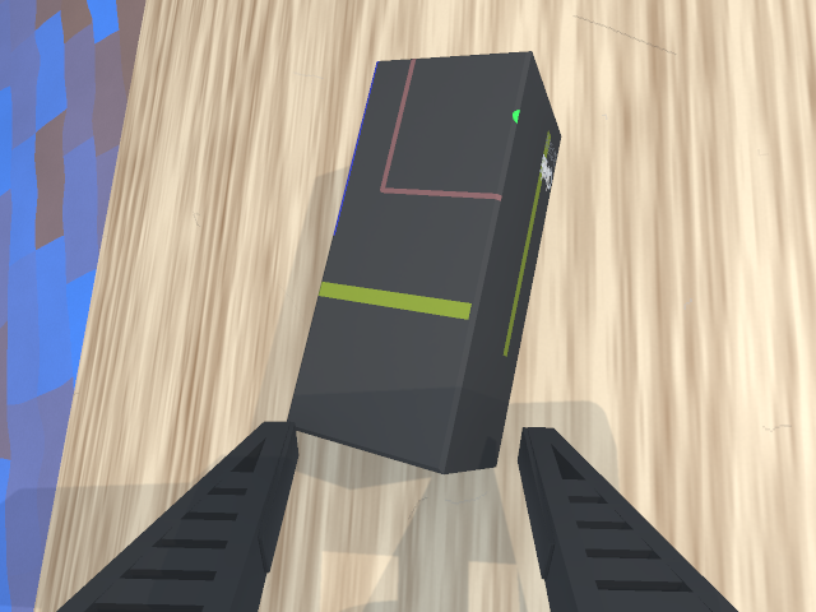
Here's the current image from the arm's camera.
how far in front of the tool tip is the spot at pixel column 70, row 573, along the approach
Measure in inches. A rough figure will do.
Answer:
1
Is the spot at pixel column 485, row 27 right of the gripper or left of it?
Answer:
right
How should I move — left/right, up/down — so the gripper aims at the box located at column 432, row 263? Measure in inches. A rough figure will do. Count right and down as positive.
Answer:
(0, -1)
